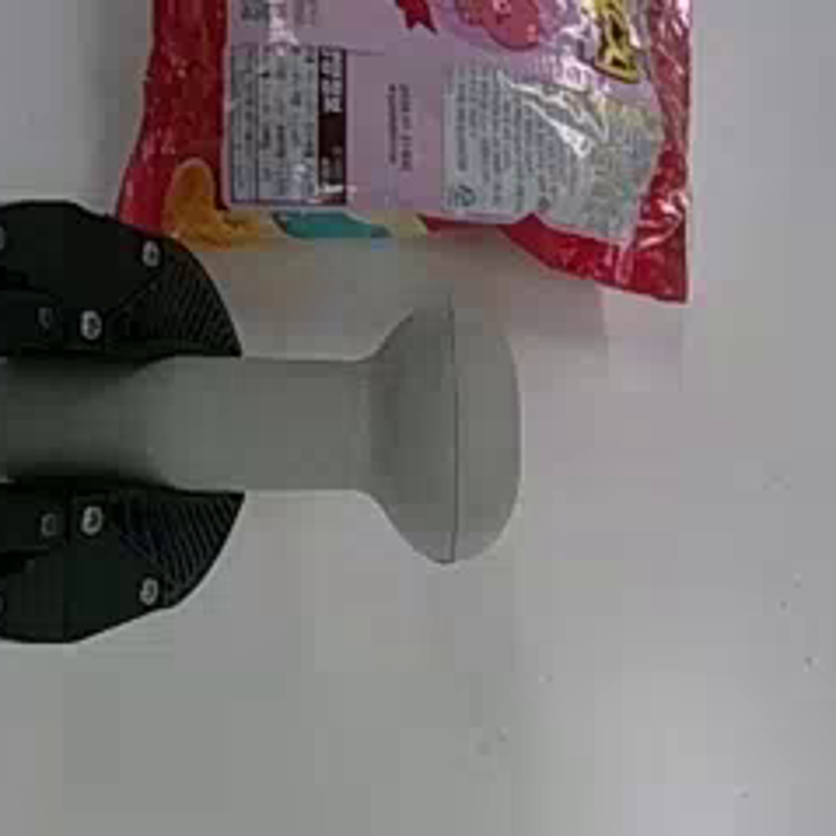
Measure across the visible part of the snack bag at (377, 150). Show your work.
Physical size ≈ 22.0 cm
Opposite edges: (138, 150), (683, 150)
Size in pixels = 683 - 138 = 545 px
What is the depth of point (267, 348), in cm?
29.2
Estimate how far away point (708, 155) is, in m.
0.416
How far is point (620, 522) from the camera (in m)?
0.338
